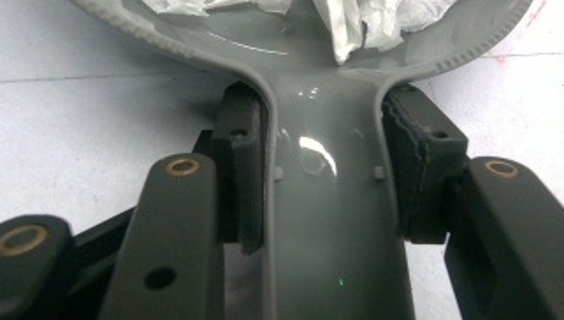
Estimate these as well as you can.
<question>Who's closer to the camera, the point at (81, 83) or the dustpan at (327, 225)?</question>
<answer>Of the point at (81, 83) and the dustpan at (327, 225), the camera is closer to the dustpan at (327, 225).</answer>
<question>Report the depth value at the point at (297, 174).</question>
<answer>Looking through the camera, the point at (297, 174) is about 88mm away.</answer>
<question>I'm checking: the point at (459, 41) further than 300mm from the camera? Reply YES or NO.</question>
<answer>NO</answer>
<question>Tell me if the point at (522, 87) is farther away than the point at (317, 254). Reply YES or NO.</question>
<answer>YES</answer>
